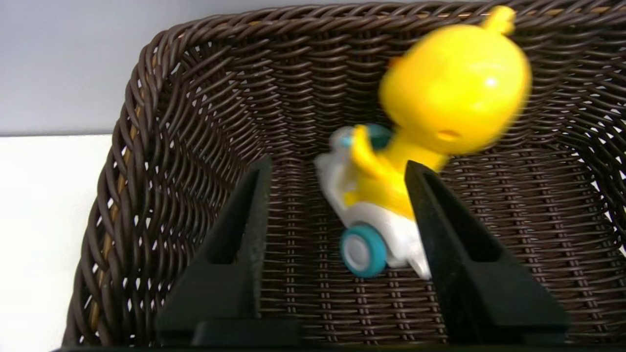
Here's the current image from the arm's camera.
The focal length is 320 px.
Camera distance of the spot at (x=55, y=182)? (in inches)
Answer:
That's 9.8 in.
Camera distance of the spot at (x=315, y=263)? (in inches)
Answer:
That's 8.0 in.
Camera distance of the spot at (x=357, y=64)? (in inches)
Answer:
That's 6.5 in.
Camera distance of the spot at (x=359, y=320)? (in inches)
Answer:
That's 7.4 in.
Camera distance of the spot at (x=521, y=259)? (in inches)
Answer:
That's 7.6 in.
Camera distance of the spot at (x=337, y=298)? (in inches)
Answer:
That's 7.6 in.
